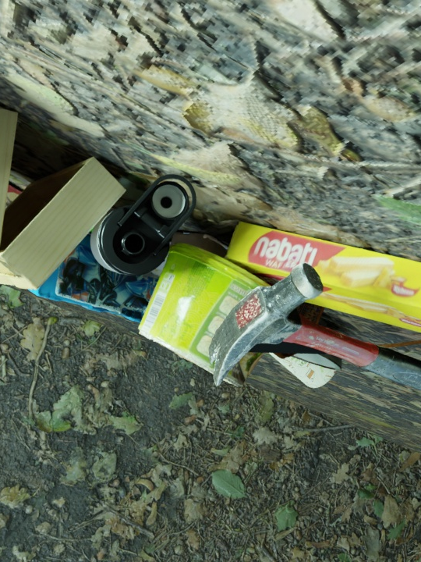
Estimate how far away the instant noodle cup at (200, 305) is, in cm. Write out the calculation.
Edges: (147, 304), (259, 357)
True size parallel to the image plane ~ 12.3 cm
Size in the image = sqrt((259 - 147)**2 + (357 - 304)**2) = 124 px
Focal length ~ 720 px
Distance from the camera = focal length * true size / size in the image = 720 * 12.3 / 124 = 71.4 cm
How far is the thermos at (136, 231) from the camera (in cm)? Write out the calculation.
Edges: (94, 258), (194, 191)
True size parallel to the image plane ~ 12.0 cm
Size in the image = sqrt((194 - 94)**2 + (258 - 191)**2) = 120 px
Distance from the camera = focal length * true size / size in the image = 720 * 12.0 / 120 = 72.0 cm
